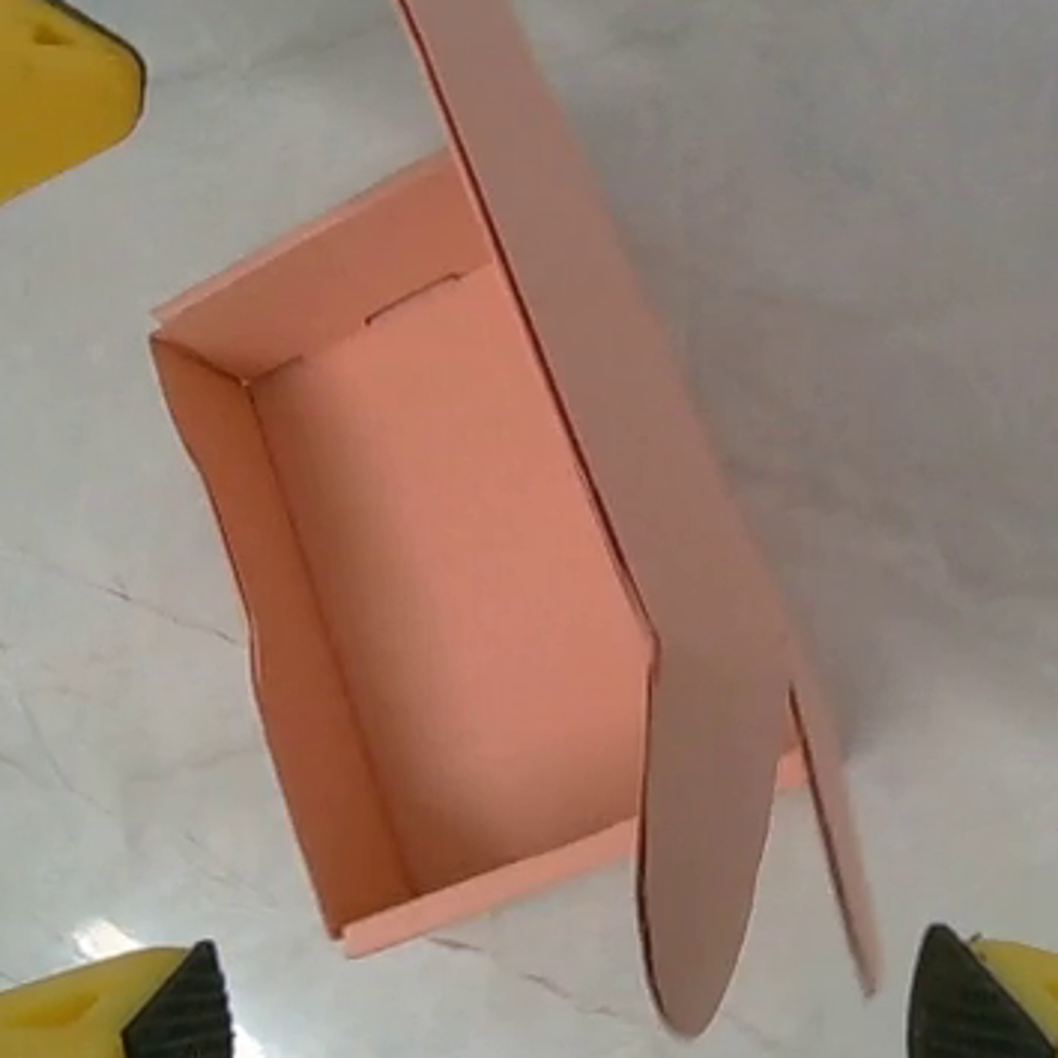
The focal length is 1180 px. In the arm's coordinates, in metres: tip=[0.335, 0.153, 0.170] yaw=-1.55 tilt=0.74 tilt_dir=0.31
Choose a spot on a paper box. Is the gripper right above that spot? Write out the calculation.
Paper box: at (536, 676)
Where the gripper would land: (765, 907)
Error right in the image: about -0.049 m
Error up in the image: about 0.051 m
Image right, in the arm's axes = (cos(yaw), sin(yaw)) = (cos(-1.55), sin(-1.55)) = (0.021, -1.000)
Image up, in the arm's axes = (-sin(yaw), cos(yaw)) = (1.000, 0.021)
Move = error right * image right + error up * image up = -0.049 * (0.021, -1.000) + 0.051 * (1.000, 0.021) = (0.050, 0.050) m
Target = tip + move = (0.335, 0.153) + (0.050, 0.050) = (0.385, 0.203) m
Distance to move = sqrt(0.050^2 + 0.050^2) = 0.071 m
Lined up (within 0.02 m)? 0.071 >= 0.02, so no
